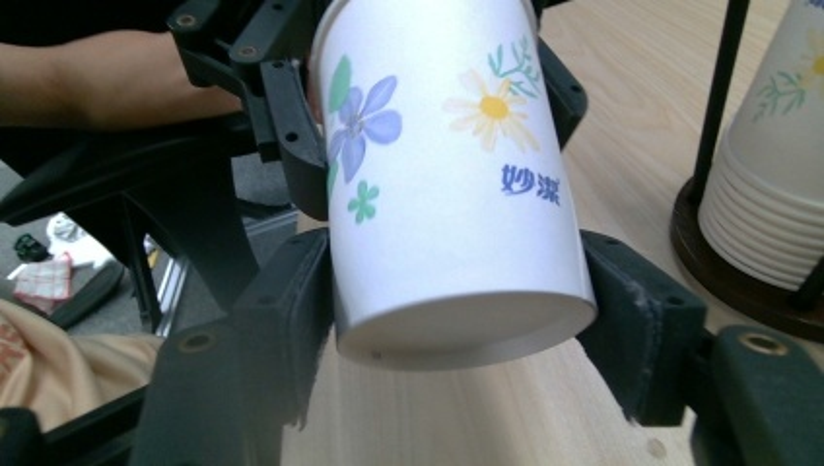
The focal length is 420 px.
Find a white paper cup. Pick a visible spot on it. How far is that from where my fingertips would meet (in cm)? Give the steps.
Where the fingertips would meet: at (444, 256), depth ~ 11.2 cm
White paper cup: at (465, 294), depth ~ 6.1 cm
Forward = object depth - fingertip depth = 6.1 - 11.2 = -5.1 cm
Right of the fingertips ~ -0.1 cm
Down from the fingertips ~ 0.2 cm
Total distance = sqrt(forward**2 + right**2 + down**2) = sqrt((-5.1)**2 + (-0.1)**2 + 0.2**2) = 5.1 cm
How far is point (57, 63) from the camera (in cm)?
30.9
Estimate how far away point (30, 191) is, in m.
0.35
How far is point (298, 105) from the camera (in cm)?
10.4
